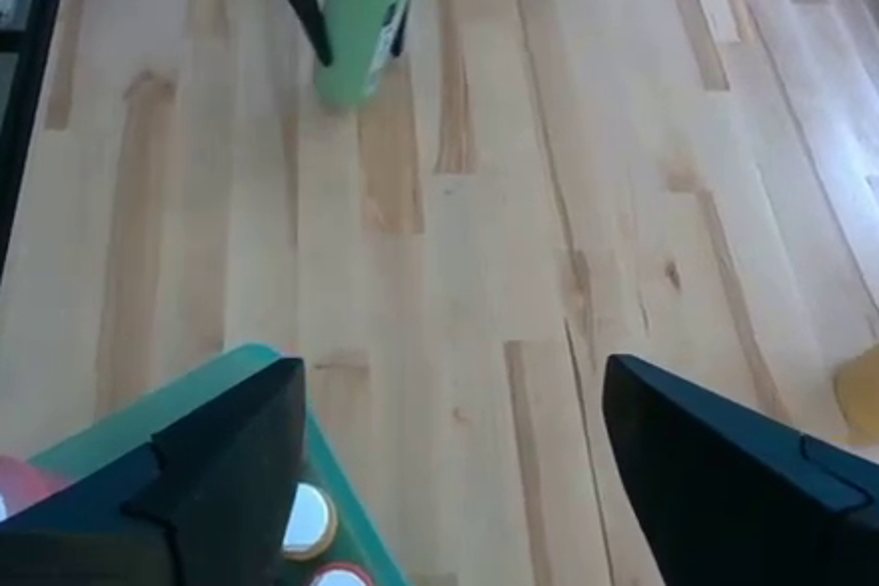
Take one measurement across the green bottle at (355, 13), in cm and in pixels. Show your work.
Physical span ≈ 4.4 cm
Opposite edges: (325, 9), (400, 19)
Span in the image = √((400 - 325)² + (19 - 9)²) = 76 px
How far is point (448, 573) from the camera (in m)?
0.362
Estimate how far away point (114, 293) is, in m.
0.414
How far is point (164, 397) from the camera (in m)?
0.339
